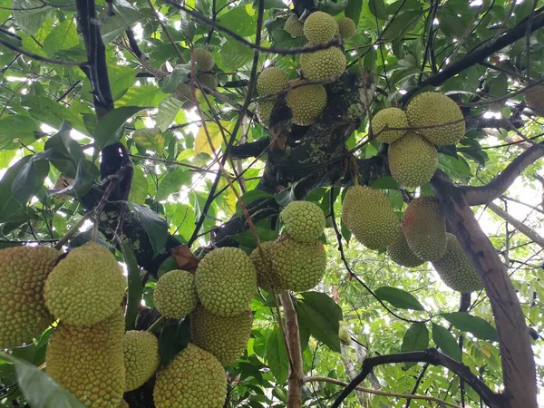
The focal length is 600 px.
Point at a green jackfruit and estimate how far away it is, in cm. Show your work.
Location: (90, 361)
Opposite edges: (82, 326), (100, 407)
Size in the image = sqrt((100 - 82)^2 + (407 - 326)^2) = 83 px
Actual size ≈ 19.3 cm
Distance from the camera = focal length * actual size / size in the image = 600 * 19.3 / 83 = 139.5 cm
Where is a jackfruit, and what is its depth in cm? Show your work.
Location: (85, 286)
Opposite edges: (56, 317), (112, 254)
Size in the image = sqrt((112 - 56)^2 + (317 - 254)^2) = 84 px
Actual size ≈ 19.2 cm
Distance from the camera = focal length * actual size / size in the image = 600 * 19.2 / 84 = 137.1 cm
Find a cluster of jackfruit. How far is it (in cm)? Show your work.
Location: (418, 135)
Opposite edges: (391, 174), (447, 97)
Size in the image = sqrt((447 - 391)^2 + (174 - 97)^2) = 95 px
Actual size ≈ 33.2 cm
Distance from the camera = focal length * actual size / size in the image = 600 * 33.2 / 95 = 209.7 cm
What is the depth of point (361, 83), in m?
2.147
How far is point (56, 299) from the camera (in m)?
1.331
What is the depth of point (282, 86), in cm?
216.3
